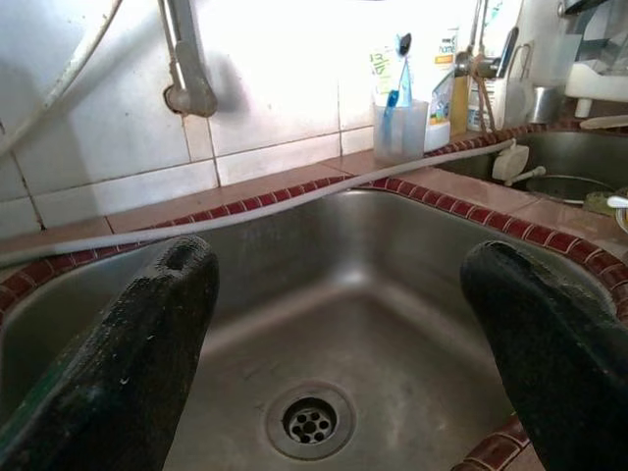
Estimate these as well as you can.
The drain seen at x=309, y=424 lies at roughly 38 cm from the camera.
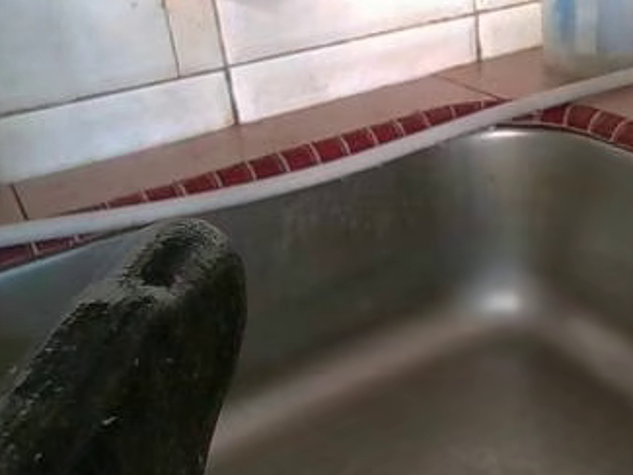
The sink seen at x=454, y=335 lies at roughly 51 cm from the camera.
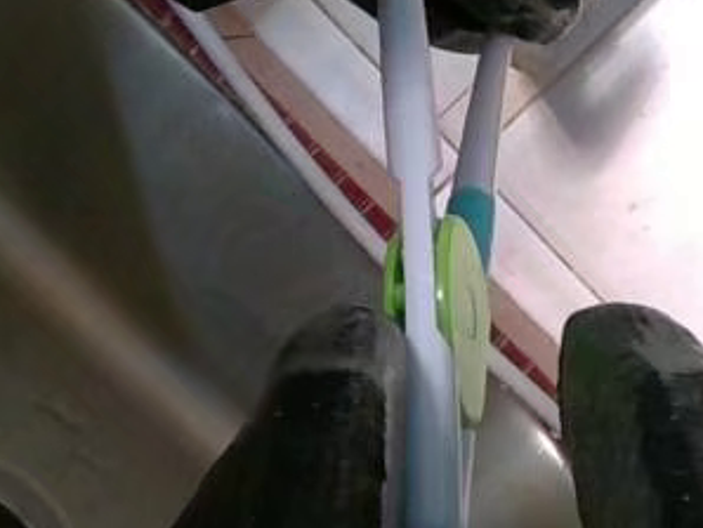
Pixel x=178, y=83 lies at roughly 46 cm from the camera.
